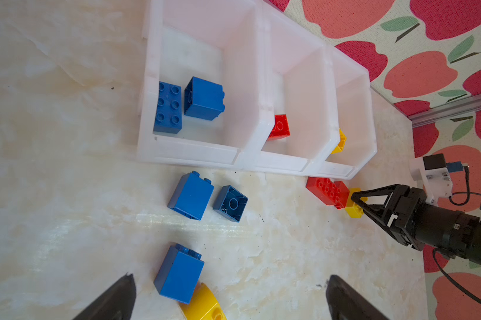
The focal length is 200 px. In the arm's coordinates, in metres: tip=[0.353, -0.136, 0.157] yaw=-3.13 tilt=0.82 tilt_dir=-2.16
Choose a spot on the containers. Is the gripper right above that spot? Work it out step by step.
Containers: pixel (193, 154)
Where the gripper would land: (162, 243)
Gap right in the picture ≈ 0.017 m
Gap up in the picture ≈ 0.087 m
Picture right, in the arm's axes = (cos(yaw), sin(yaw)) = (cos(-3.13), sin(-3.13)) = (-1.000, -0.012)
Picture up, in the arm's axes = (-sin(yaw), cos(yaw)) = (0.012, -1.000)
Move = gap right × picture right + gap up × picture up = 0.017 × (-1.000, -0.012) + 0.087 × (0.012, -1.000) = (-0.016, -0.087) m
Target = tip + move = (0.353, -0.136) + (-0.016, -0.087) = (0.337, -0.223) m
Length of the move = √((-0.016)² + (-0.087)²) = 0.088 m
Lined up (within 0.02 m)? 0.088 ≥ 0.02, so no
